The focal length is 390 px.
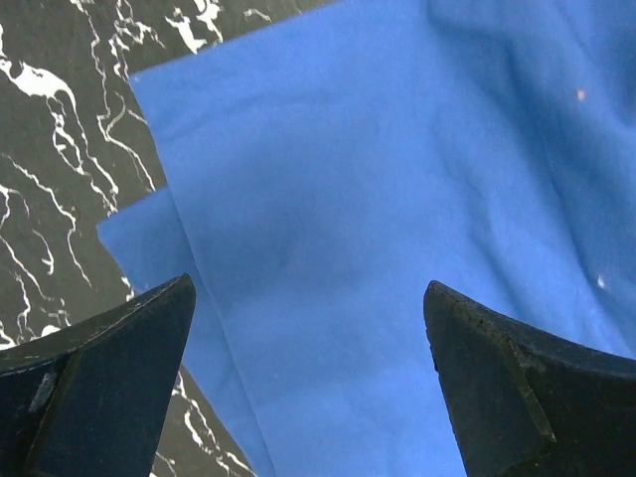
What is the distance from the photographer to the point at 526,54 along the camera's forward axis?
154 millimetres

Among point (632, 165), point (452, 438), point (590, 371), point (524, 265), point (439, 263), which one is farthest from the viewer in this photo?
point (452, 438)

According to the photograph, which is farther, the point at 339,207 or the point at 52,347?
the point at 339,207

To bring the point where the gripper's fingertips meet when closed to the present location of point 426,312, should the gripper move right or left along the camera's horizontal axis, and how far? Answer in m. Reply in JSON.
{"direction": "right", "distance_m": 0.046}

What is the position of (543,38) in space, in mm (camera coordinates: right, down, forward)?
(88, -77, 146)

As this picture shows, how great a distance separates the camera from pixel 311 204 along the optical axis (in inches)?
7.99

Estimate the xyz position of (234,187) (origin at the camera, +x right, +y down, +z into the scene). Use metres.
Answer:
(-0.040, -0.028, 0.203)

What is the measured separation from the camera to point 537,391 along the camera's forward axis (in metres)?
0.074

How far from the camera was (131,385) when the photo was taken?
10.1 cm

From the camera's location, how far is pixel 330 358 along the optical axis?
22.9 cm

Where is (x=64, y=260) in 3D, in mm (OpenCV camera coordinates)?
(-149, 12, 233)

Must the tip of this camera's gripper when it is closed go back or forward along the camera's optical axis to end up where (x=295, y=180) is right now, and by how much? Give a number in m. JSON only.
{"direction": "forward", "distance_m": 0.051}

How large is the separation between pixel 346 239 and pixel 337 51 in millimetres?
94

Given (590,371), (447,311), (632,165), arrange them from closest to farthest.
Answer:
1. (590,371)
2. (447,311)
3. (632,165)

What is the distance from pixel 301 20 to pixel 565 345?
0.172 metres

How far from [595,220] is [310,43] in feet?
0.495

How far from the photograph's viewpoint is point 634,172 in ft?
0.479

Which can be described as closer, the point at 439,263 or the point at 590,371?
the point at 590,371

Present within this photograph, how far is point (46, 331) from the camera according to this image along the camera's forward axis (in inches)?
9.67

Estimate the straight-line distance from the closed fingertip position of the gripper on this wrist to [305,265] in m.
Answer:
0.063

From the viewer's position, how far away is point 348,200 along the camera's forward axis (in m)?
0.201

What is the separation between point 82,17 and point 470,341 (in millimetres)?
233

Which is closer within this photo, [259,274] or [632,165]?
[632,165]

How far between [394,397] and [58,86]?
26.0 cm

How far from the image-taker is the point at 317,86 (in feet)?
0.623

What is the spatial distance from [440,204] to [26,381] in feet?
0.592

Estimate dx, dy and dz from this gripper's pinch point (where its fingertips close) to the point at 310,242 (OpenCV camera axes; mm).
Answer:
(2, -18, 60)
